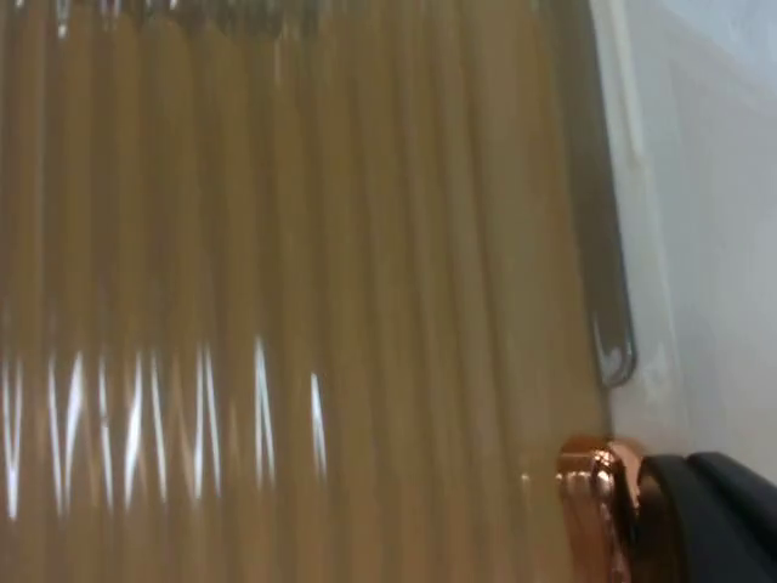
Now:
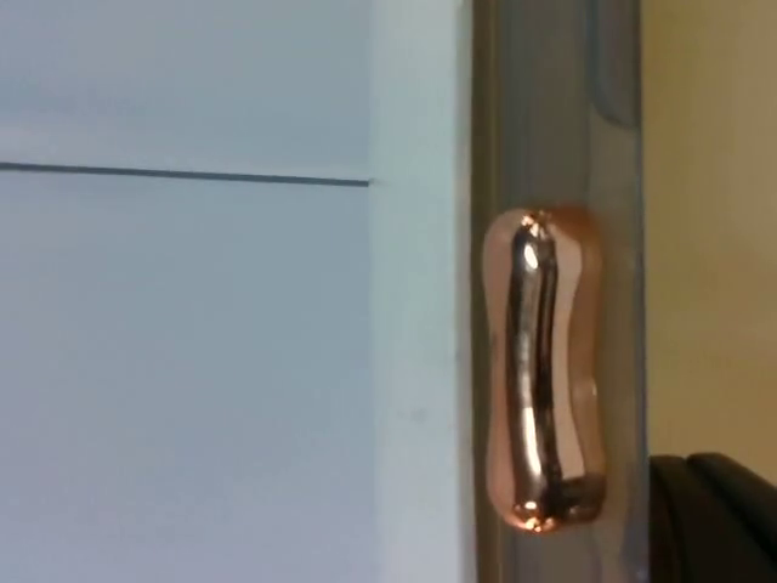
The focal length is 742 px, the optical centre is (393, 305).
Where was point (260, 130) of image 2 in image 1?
out of view
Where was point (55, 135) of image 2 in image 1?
out of view
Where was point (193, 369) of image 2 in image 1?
out of view
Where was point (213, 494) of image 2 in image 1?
out of view
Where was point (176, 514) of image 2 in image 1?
out of view
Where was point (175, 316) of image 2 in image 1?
out of view
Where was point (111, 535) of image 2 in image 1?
out of view
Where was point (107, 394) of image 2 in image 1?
out of view
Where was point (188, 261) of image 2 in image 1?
out of view
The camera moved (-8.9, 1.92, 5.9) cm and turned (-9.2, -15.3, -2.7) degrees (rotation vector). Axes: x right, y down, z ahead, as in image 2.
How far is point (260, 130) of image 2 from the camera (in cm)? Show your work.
In image 1: out of view, so can't triangulate
Depth ≈ 35.0 cm
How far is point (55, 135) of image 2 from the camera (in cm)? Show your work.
In image 1: out of view, so can't triangulate
Depth ≈ 31.2 cm
